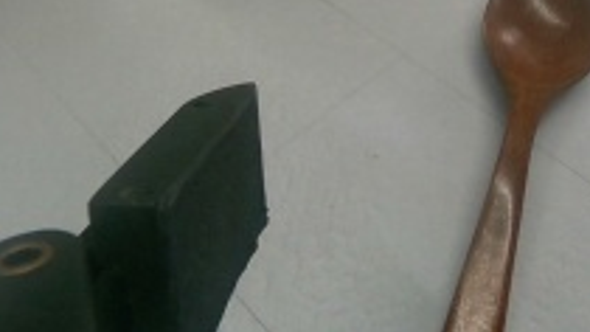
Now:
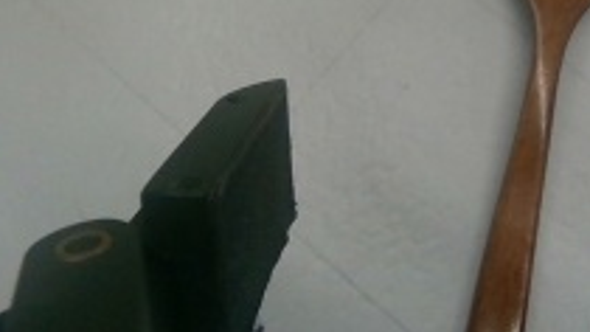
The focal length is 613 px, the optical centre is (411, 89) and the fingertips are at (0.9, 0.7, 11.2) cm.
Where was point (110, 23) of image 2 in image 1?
[91, 81]
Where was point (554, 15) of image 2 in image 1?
[527, 93]
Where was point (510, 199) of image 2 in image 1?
[478, 261]
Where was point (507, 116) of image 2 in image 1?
[476, 190]
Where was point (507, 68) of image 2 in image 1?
[479, 148]
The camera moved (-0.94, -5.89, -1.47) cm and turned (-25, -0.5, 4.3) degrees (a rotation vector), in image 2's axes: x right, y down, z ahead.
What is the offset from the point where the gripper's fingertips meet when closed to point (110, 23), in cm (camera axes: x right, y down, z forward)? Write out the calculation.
Same point in image 1: (91, 81)
Lens distortion: small
Without the rotation = (91, 81) rotated by (25, 0.5, -4.3) degrees = (56, -178)
Shift in y = -178 - 23 = -201 px
Pixels from centre = -178 - 89 = -267 px
Depth = (focal length × move down - pixels from centre × move ahead) / shift = (613 × (-5.89) - (-267) × (-1.47)) / (-201) = (-3610.57 - 392.49) / (-201) = -4003.06 / (-201) = 19.9 cm
Right of the camera = (x - centre x) × depth / focal length = (110 - 411) × 19.9 / 613 = -9.8 cm
Down from the camera = (y - centre y) × depth / focal length = (23 - 89) × 19.9 / 613 = -2.1 cm
From the fingertips = (right, down, depth) - fingertips = (-9.8, -2.1, 19.9) - (0.9, 0.7, 11.2) = (-10.7, -2.8, 8.7) cm
Would the fingertips close on that exact spot? no
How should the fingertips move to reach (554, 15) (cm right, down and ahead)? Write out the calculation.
Same point in image 1: (527, 93)
Lens distortion: small
Without the rotation = (527, 93) rotated by (25, 0.5, -4.3) degrees = (534, -202)
Shift in y = -202 - 15 = -217 px
Pixels from centre = -202 - 89 = -291 px
Depth = (focal length × move down - pixels from centre × move ahead) / shift = (613 × (-5.89) - (-291) × (-1.47)) / (-217) = (-3610.57 - 427.77) / (-217) = -4038.34 / (-217) = 18.6 cm
Right of the camera = (x - centre x) × depth / focal length = (554 - 411) × 18.6 / 613 = 4.3 cm
Down from the camera = (y - centre y) × depth / focal length = (15 - 89) × 18.6 / 613 = -2.2 cm
From the fingertips = (right, down, depth) - fingertips = (4.3, -2.2, 18.6) - (0.9, 0.7, 11.2) = (3.4, -2.9, 7.4) cm
Would the fingertips close on that exact spot? no
